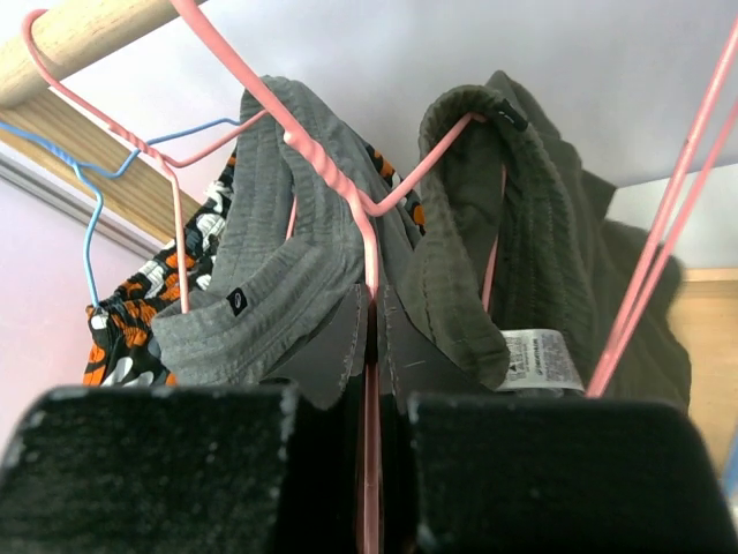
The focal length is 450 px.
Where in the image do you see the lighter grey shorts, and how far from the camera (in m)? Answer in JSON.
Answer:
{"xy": [290, 196], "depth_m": 0.409}

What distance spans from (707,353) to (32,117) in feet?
2.188

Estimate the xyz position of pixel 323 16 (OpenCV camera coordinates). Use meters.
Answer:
(-0.051, -0.266, 0.447)

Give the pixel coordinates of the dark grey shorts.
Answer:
(565, 231)

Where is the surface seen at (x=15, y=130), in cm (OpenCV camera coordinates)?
(-23.5, -9.7, 28.8)

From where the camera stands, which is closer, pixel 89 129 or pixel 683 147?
pixel 89 129

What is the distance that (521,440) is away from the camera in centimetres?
3.9

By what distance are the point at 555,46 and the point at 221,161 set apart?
17.42 inches

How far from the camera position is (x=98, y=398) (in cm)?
4.0

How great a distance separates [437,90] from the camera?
0.499m

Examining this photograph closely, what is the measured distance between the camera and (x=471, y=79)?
1.587ft

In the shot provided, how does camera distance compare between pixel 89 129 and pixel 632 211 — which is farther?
pixel 632 211

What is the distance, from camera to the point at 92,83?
545 mm

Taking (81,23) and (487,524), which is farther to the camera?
(81,23)

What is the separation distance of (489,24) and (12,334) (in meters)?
0.833

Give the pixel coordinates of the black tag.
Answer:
(236, 302)

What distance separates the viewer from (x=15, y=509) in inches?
1.49

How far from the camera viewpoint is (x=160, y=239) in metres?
0.385

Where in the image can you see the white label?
(541,359)

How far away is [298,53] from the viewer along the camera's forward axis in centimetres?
48.2

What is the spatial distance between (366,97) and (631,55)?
27.9 cm
